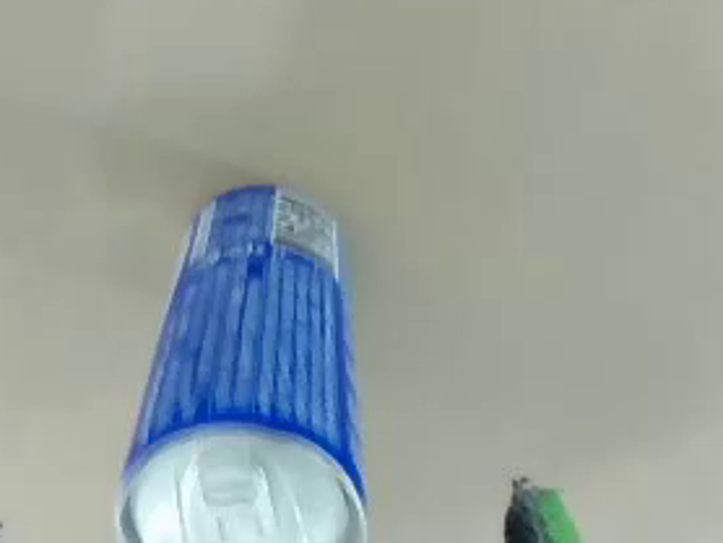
Question: Please estimate how far the point at (94, 206) lies from the point at (695, 113). Give it in millimeters.
Answer: 200 millimetres.

Question: So how far is the point at (191, 100) from the point at (638, 50) in millimeters?
Answer: 140 millimetres.

Question: Give me the range from the camera to the point at (698, 224). Give it in millimeters.
Answer: 294 millimetres.

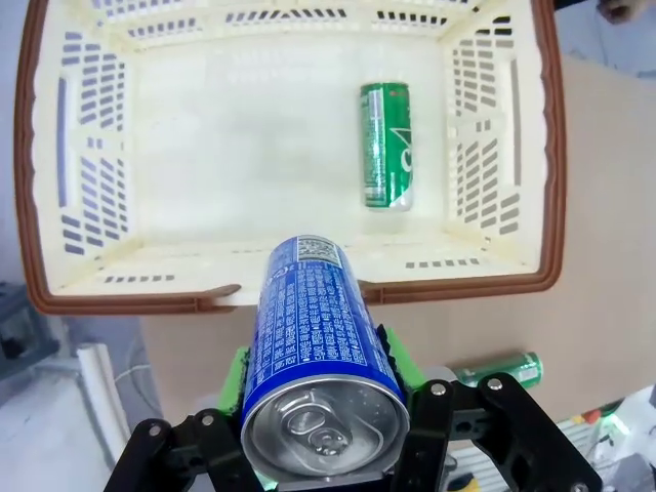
Question: Please estimate how far the point at (531, 191) lies from the blue can at (313, 319). Give it in millimeters.
Answer: 209 millimetres.

Question: So how far is the green can at (386, 147) from the point at (593, 125) in millimeters?
Answer: 338 millimetres.

Question: Give me the range from the camera to the blue can at (313, 319). Give it in millimeters.
Answer: 124 millimetres.

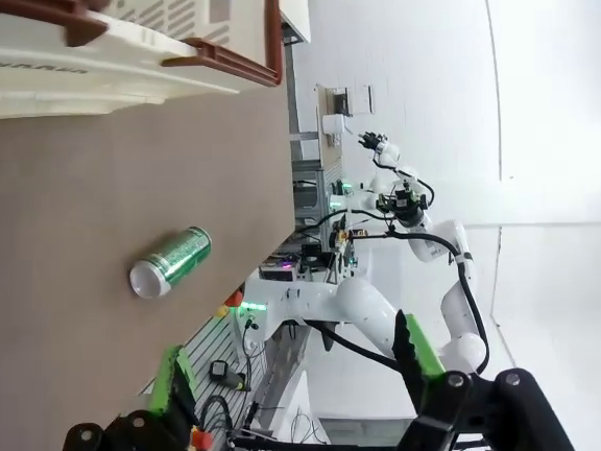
Question: Please estimate how far the point at (70, 210) lies from the can at (168, 260). Give it in millimeters.
Answer: 142 millimetres.

Question: So how far is the basket at (124, 49) from the point at (511, 330) in millimeters?
Answer: 4222 millimetres.

Question: Give me the range from the camera to the basket at (124, 49). Give it in millimeters.
Answer: 146 millimetres.

